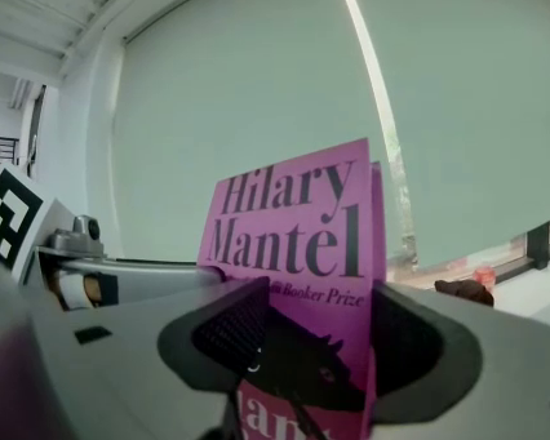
<question>Guess how far the surface at (331,13) is from the lens. [cm]</question>
<answer>57.1 cm</answer>
<question>Estimate the distance between the camera and the surface at (347,239). [cm]</question>
<answer>9.2 cm</answer>
<question>Estimate the camera's range to the surface at (278,221). [cm]</question>
<answer>11.5 cm</answer>
<question>Camera distance of the surface at (364,18)? [cm]</question>
<answer>52.1 cm</answer>
<question>What's the distance between the surface at (344,234) and the surface at (448,249)? [cm]</question>
<answer>81.7 cm</answer>
<question>Report the point-to-point distance between the surface at (278,221) and the surface at (347,239). [cm]</question>
<answer>4.2 cm</answer>
<question>Find the real distance, not the image one, between the surface at (331,13) and the surface at (168,187). [cm]</question>
<answer>121.2 cm</answer>
